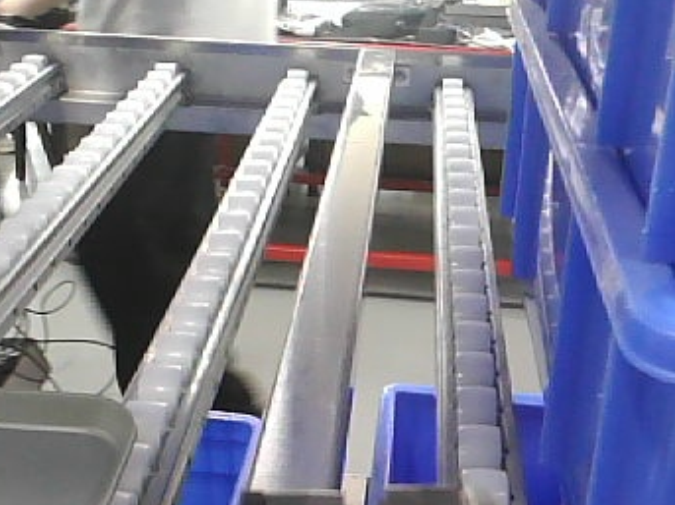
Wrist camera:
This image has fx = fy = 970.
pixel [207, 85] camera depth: 1259 mm
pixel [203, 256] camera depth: 748 mm
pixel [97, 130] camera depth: 1027 mm
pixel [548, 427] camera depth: 434 mm
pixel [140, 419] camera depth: 435 mm
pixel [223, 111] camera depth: 1275 mm
